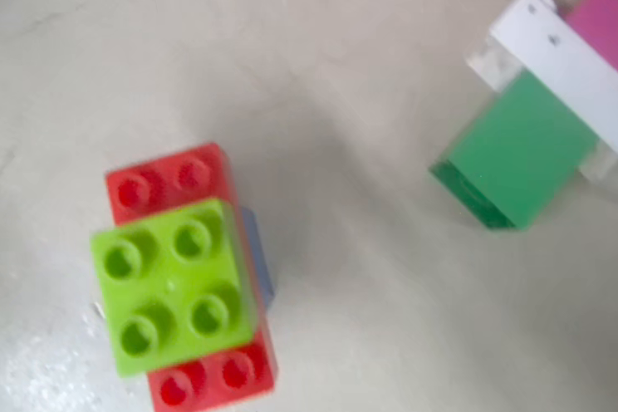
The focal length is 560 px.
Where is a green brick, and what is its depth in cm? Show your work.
Pixel: (168, 263)
Opposite edges: (104, 304), (245, 268)
Size in pixels = √((245 − 104)² + (304 − 268)²) = 146 px
Actual size ≈ 3.3 cm
Depth = focal length × actual size / size in pixels = 560 × 3.3 / 146 = 12.7 cm
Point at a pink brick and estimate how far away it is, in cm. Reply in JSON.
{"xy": [605, 17], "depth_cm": 18.3}
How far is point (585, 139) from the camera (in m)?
0.179
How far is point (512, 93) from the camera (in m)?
0.181
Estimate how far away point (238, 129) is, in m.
0.213
